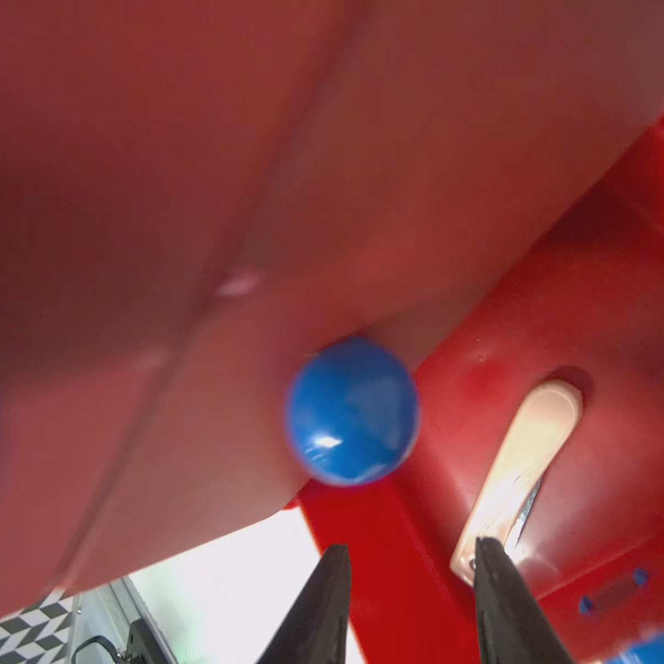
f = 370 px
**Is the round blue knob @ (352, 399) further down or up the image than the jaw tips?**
Up

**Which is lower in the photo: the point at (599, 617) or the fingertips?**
The point at (599, 617)

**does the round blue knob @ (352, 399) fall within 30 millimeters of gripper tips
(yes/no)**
No

